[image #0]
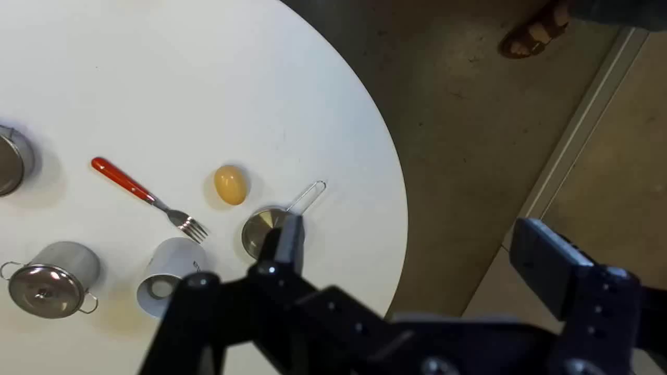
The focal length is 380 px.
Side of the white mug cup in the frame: left.
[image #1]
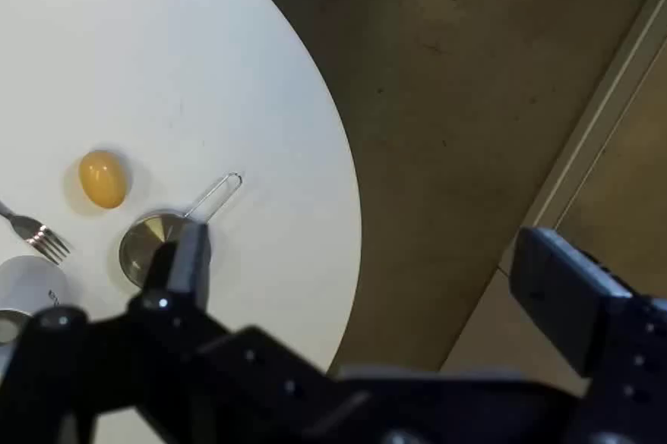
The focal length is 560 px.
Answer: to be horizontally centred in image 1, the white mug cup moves right.
